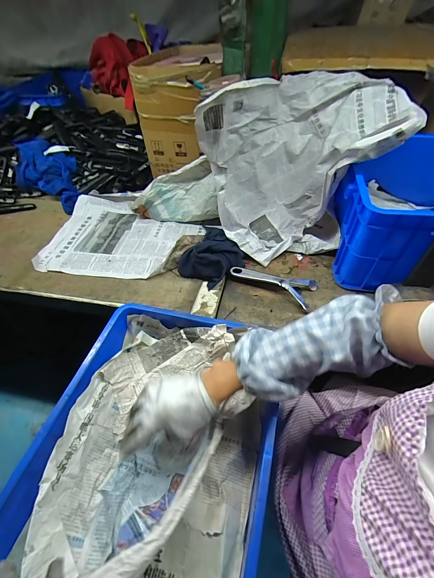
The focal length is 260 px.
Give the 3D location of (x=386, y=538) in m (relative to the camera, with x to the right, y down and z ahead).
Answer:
(0.121, 0.178, 0.186)

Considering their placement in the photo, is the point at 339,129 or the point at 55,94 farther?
the point at 55,94

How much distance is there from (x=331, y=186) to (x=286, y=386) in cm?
44.7

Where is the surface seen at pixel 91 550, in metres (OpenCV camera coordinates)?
(-0.171, 0.357, 0.356)

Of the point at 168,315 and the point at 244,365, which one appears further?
the point at 168,315

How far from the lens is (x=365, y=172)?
0.766m

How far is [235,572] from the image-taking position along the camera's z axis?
13.65 inches

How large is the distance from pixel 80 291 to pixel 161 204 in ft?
1.095

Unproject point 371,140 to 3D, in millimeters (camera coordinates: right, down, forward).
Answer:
(277, -266, 469)

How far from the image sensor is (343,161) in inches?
19.94

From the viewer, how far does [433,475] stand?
195 millimetres

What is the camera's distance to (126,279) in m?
0.650

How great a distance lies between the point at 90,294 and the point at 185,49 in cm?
89.2

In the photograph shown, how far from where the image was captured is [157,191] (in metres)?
0.758

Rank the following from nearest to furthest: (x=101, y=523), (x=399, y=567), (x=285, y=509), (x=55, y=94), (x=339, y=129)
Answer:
1. (x=399, y=567)
2. (x=101, y=523)
3. (x=285, y=509)
4. (x=339, y=129)
5. (x=55, y=94)

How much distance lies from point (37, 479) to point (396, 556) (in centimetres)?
45.8

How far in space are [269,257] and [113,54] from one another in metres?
0.946

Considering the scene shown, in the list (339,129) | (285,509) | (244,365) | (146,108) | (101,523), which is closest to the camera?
(244,365)

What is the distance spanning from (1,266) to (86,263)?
0.247 metres

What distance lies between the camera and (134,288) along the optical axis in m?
0.626

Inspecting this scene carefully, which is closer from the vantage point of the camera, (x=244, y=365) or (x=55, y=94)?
(x=244, y=365)

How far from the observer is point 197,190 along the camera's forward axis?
719 mm

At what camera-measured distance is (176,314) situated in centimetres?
53.5
